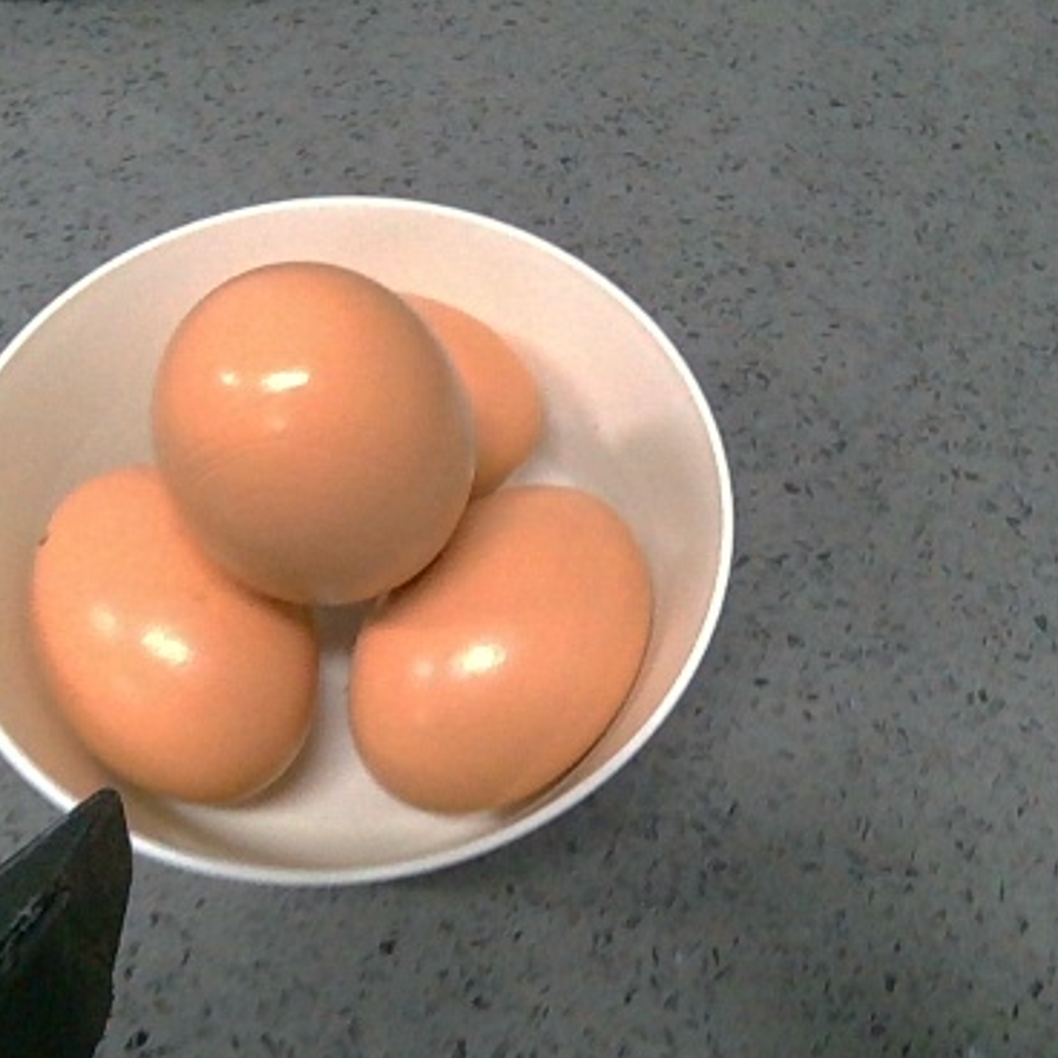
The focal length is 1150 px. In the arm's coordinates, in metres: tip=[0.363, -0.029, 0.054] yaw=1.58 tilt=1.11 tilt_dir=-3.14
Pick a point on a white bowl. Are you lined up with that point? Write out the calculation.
White bowl: at (56, 415)
Going straight down, the gripper lands at: (527, 1039)
Error right in the picture ≈ -0.076 m
Error up in the picture ≈ 0.086 m
Picture right, in the arm's axes = (cos(yaw), sin(yaw)) = (cos(1.58), sin(1.58)) = (-0.009, 1.000)
Picture up, in the arm's axes = (-sin(yaw), cos(yaw)) = (-1.000, -0.009)
Move = error right × picture right + error up × picture up = -0.076 × (-0.009, 1.000) + 0.086 × (-1.000, -0.009) = (-0.085, -0.077) m
Target = tip + move = (0.363, -0.029) + (-0.085, -0.077) = (0.278, -0.106) m
Distance to move = √((-0.085)² + (-0.077)²) = 0.115 m
Lined up (within 0.02 m)? 0.115 ≥ 0.02, so no
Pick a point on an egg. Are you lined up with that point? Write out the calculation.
Egg: at (182, 674)
Going straight down, the gripper lands at: (527, 1039)
Error right in the picture ≈ -0.049 m
Error up in the picture ≈ 0.039 m
Picture right, in the arm's axes = (cos(yaw), sin(yaw)) = (cos(1.58), sin(1.58)) = (-0.009, 1.000)
Picture up, in the arm's axes = (-sin(yaw), cos(yaw)) = (-1.000, -0.009)
Move = error right × picture right + error up × picture up = -0.049 × (-0.009, 1.000) + 0.039 × (-1.000, -0.009) = (-0.039, -0.049) m
Target = tip + move = (0.363, -0.029) + (-0.039, -0.049) = (0.324, -0.078) m
Distance to move = √((-0.039)² + (-0.049)²) = 0.063 m
Lined up (within 0.02 m)? 0.063 ≥ 0.02, so no
